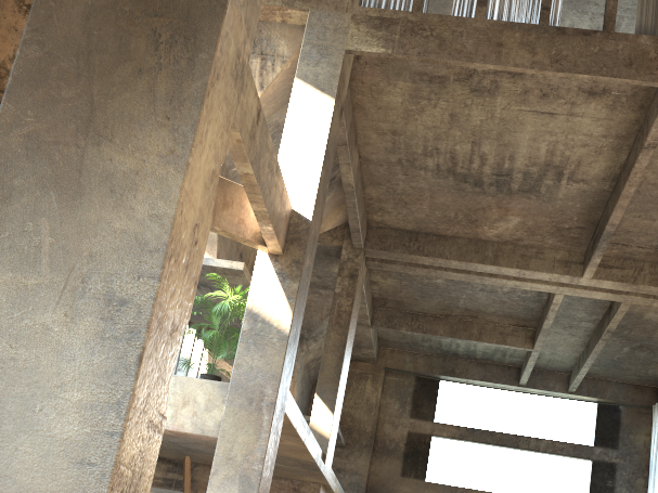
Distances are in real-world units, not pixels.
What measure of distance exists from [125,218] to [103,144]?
17.6 inches

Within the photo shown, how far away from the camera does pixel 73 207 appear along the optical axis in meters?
4.92

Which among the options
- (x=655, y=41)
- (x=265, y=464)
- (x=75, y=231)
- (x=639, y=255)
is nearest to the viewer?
(x=75, y=231)

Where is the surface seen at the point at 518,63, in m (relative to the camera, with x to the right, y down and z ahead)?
(2.54, -2.44, 12.93)

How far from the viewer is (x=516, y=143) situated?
1592 cm

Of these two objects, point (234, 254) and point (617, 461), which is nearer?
point (234, 254)

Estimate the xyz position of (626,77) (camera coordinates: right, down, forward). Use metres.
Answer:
(3.92, -2.22, 12.71)

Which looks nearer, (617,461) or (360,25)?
(360,25)

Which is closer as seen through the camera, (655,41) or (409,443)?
(655,41)

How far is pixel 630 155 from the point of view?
15.3 m

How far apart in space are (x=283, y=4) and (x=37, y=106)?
889cm

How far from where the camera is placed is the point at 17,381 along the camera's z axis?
15.1 feet

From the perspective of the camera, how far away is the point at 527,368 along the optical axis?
2610 cm

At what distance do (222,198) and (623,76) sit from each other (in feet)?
18.1

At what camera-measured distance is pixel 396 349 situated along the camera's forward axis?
28556mm

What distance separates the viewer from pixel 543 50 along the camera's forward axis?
13.0m

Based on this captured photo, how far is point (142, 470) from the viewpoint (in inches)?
188

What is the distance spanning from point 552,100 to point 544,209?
12.6 feet

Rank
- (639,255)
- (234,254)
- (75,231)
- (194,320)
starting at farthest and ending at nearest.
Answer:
1. (639,255)
2. (194,320)
3. (234,254)
4. (75,231)

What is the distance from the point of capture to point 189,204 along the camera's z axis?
198 inches

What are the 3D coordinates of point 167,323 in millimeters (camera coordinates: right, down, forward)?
(-831, 398, 4906)

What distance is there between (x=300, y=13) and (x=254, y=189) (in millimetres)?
4211

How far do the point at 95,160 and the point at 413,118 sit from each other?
11195 millimetres
